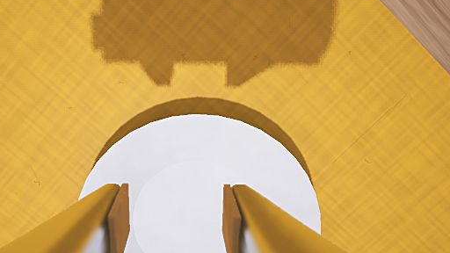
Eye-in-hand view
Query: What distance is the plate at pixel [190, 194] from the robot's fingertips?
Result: 11.4 centimeters
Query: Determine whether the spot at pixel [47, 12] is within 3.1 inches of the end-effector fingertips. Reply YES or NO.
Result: NO
